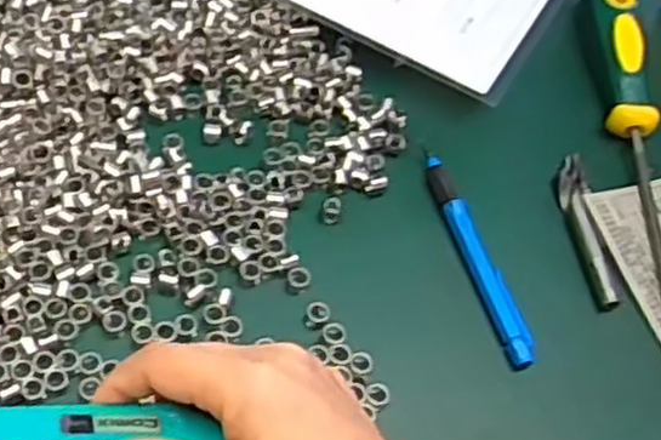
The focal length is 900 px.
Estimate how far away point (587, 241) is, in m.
0.44
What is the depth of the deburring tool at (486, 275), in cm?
43.0
